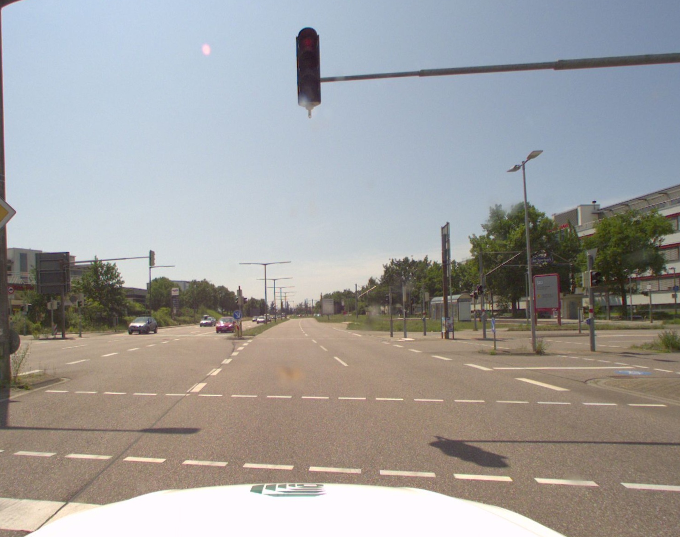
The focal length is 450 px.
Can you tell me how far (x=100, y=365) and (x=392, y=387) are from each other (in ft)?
31.3

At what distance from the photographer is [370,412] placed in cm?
698

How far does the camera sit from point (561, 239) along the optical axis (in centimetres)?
6393

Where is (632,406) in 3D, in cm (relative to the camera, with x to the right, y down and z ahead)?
(461, 223, 772)

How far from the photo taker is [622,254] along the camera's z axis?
157 feet

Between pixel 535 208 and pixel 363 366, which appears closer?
pixel 363 366

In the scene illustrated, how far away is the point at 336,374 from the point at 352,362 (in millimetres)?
3177

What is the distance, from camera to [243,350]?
19.4m

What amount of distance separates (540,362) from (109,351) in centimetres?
1715

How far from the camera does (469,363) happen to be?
13.8 metres

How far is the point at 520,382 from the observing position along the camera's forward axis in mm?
10326

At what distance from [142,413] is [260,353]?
1153cm

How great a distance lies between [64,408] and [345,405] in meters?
4.79

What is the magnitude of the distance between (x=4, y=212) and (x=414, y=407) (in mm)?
9680

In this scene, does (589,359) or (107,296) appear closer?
(589,359)

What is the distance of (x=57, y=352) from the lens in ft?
59.9

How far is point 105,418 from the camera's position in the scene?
625 cm

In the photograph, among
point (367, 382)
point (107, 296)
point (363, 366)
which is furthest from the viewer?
point (107, 296)

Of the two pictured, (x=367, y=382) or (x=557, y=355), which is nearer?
(x=367, y=382)

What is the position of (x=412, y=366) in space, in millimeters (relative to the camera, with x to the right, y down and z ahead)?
(2002, 2836, 13179)

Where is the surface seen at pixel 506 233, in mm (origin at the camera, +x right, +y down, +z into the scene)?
(21990, -4377, 65352)

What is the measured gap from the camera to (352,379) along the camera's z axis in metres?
10.5

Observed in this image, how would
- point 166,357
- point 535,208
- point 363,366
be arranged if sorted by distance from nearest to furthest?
1. point 363,366
2. point 166,357
3. point 535,208
